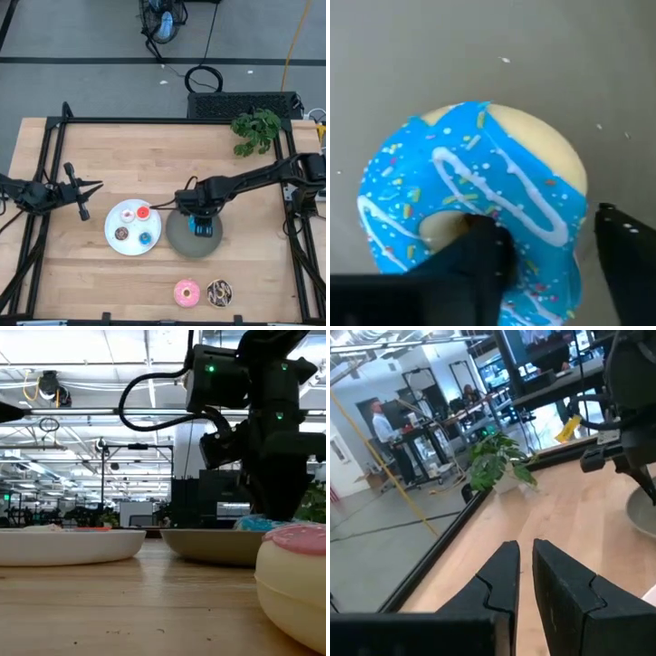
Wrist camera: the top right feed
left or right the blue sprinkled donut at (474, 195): Left
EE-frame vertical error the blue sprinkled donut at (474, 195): 0.018 metres up
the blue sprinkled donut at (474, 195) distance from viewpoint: 0.082 metres
